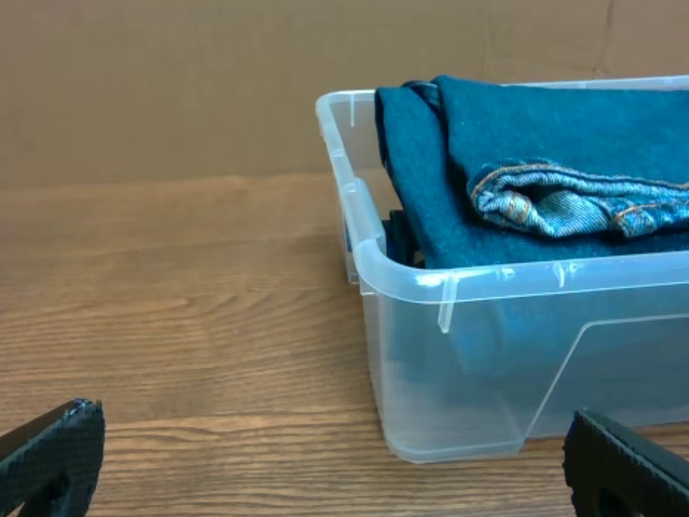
(1) What's the z-distance of the jeans located at (596, 161) from the camera (inches)? Digits only.
Solution: 12.0
(2) distance from camera to the point at (257, 167) (inches)? Digits only.
Solution: 23.9
(3) i need the depth for the point at (677, 149)
Report lengths in inches. Digits only.
Solution: 12.7
(4) Give me the range from the camera to the point at (674, 198). Report lengths in inches. Digits only.
Solution: 9.7
(5) Compute the depth of the point at (438, 293) in camera coordinates. Report lengths in inches. Digits only.
Solution: 7.1
(6) What is the depth value of the point at (400, 327) (inches)? Digits only.
Solution: 7.9
(7) Estimate the camera's range to the point at (483, 302). Report lengths in inches. Digits only.
Solution: 7.3
(8) Find the depth of the point at (527, 197). Report lengths in inches. Digits only.
Solution: 9.3
